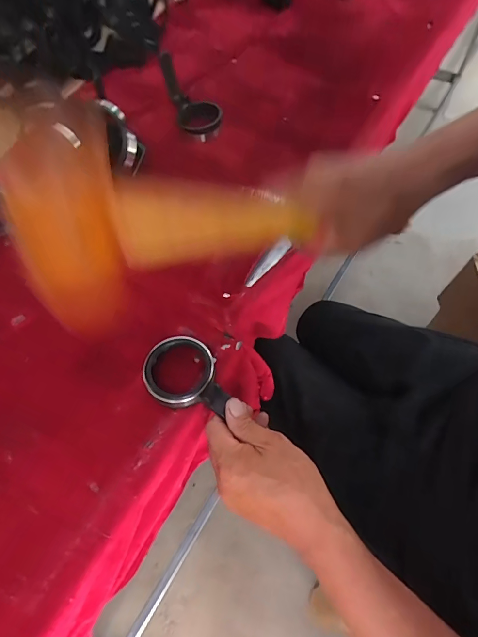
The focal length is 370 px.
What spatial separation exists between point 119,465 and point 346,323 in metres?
0.475

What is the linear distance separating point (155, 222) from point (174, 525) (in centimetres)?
89.7

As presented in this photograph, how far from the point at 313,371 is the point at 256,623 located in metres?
0.628

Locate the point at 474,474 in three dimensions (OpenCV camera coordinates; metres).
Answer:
(0.217, 0.144, 0.344)

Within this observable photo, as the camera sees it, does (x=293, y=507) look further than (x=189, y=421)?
No

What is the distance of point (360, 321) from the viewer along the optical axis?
0.679 metres

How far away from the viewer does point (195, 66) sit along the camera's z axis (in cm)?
72.3

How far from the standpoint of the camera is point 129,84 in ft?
2.270

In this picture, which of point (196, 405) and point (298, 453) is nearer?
point (298, 453)

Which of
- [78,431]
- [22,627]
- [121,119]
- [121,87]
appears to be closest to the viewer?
[22,627]

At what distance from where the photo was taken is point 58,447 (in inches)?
14.17

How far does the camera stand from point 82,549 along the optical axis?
0.318m

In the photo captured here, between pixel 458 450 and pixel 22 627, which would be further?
pixel 458 450

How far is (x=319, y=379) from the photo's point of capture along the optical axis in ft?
1.992

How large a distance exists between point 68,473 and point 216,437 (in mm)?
142

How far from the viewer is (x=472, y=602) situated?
304 millimetres

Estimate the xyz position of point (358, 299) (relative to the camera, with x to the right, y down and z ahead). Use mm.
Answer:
(385, -60, 1208)

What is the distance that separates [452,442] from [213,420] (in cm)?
24.7

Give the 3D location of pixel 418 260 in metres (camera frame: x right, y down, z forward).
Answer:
(0.726, -0.234, 1.511)

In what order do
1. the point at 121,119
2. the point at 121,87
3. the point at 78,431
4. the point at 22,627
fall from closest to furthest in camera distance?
1. the point at 22,627
2. the point at 78,431
3. the point at 121,119
4. the point at 121,87

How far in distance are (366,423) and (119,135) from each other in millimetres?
512

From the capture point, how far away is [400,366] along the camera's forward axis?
21.90 inches

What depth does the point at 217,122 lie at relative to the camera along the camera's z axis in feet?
1.942
